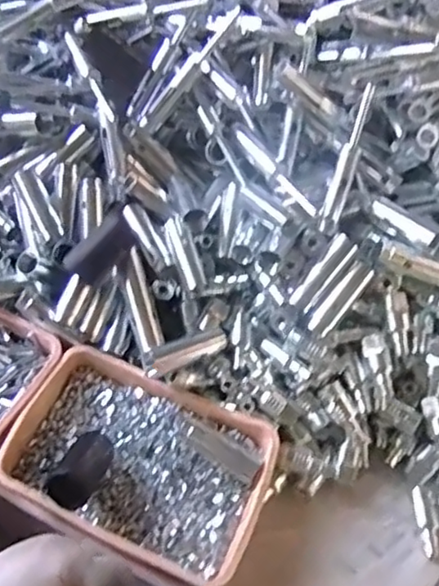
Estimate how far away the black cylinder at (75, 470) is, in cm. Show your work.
Opposite edges: (107, 436), (56, 503)
Physical size ≈ 6.6 cm
Size in the image = √((107 - 56)² + (503 - 436)²) = 84 px
Focal length ≈ 610 px
Depth = focal length × physical size / size in the image = 610 × 6.6 / 84 = 47.9 cm
